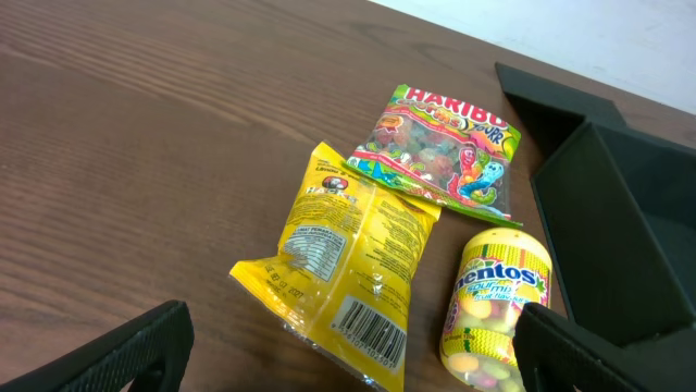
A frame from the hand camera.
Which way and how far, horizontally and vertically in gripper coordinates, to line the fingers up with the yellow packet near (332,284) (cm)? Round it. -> 1cm left, 5cm down
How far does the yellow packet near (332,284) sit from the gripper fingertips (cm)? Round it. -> around 10cm
